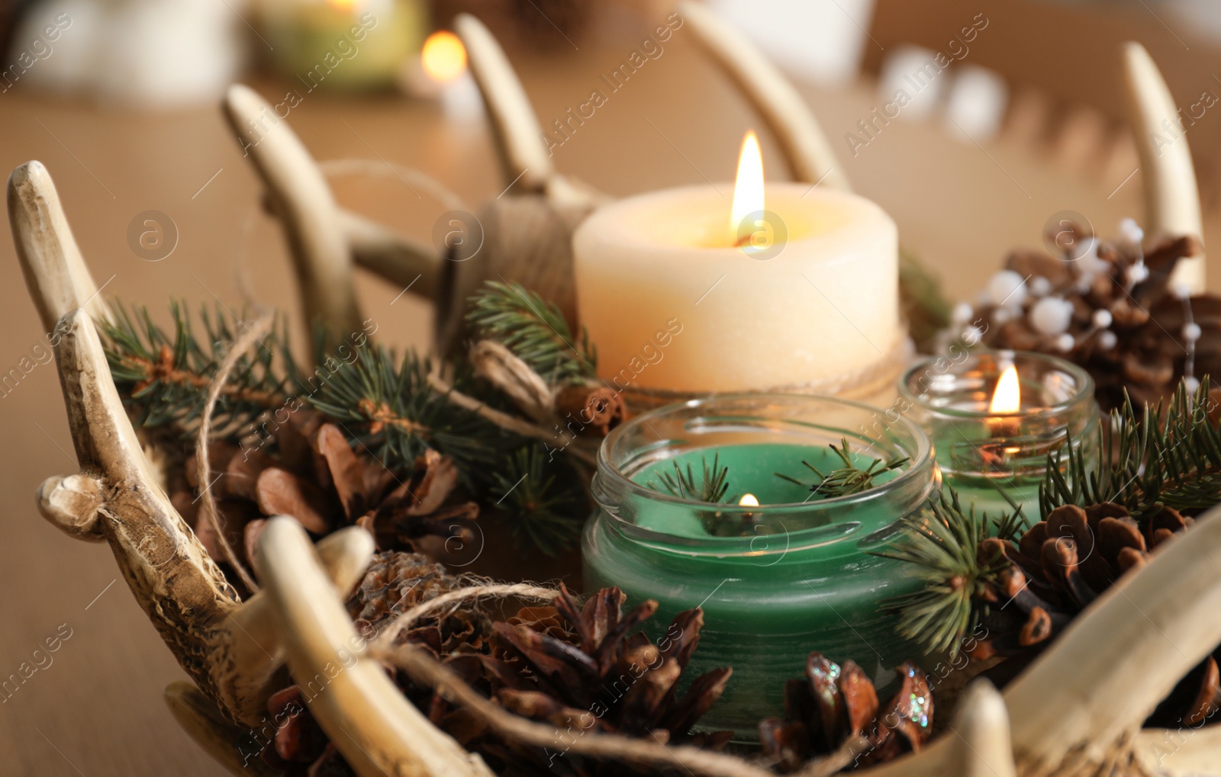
camera to the glass candle jar at (x=763, y=545) distance pls
No need to be exact. Reply in plain English. Maybe 14 inches.
Which is the more distant of the deer antler at (x=131, y=484) and the conifer sprig at (x=403, y=411)? Reply in plain English. The more distant is the conifer sprig.
Find the depth of the blurred background candle at (x=740, y=287). No need to be exact. Reply in plain English. Close to 16 inches.
